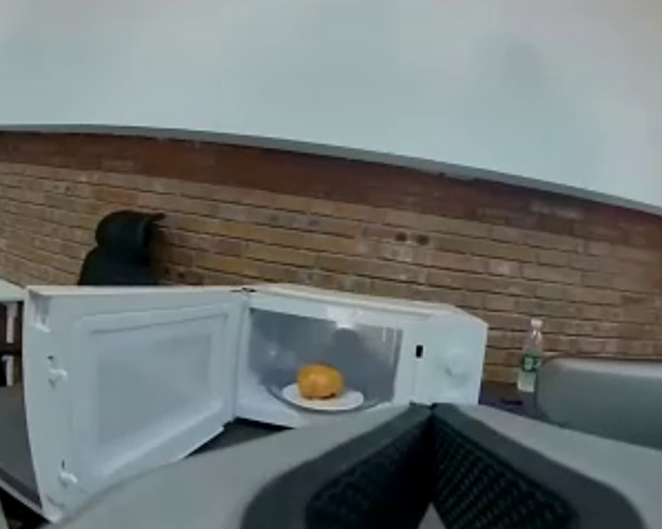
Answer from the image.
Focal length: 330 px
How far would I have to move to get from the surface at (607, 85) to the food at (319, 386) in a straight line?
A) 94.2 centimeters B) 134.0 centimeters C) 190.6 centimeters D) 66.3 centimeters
B
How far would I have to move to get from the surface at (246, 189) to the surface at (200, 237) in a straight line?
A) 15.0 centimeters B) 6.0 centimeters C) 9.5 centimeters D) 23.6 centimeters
D
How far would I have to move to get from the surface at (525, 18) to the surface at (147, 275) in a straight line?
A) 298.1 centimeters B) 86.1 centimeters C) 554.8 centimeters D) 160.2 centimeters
D
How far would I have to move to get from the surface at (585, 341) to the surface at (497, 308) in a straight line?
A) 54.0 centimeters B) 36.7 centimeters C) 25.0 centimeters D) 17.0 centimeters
B
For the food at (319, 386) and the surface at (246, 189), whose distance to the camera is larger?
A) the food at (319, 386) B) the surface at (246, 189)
B
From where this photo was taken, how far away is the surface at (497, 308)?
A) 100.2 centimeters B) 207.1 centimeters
A
